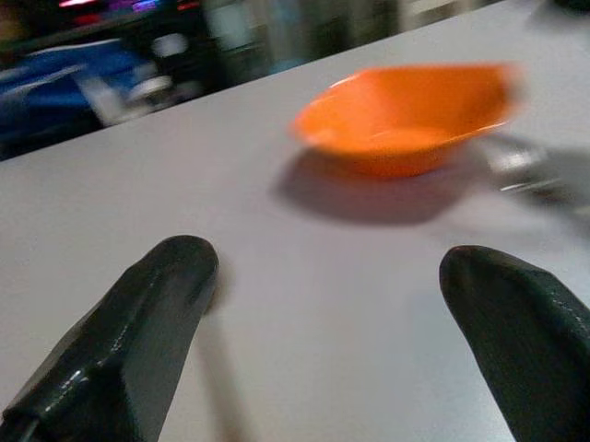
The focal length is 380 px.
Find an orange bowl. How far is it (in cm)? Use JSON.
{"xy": [392, 122], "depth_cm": 39.4}
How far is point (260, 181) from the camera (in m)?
0.381
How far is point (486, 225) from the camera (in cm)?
26.2
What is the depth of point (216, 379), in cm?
21.0
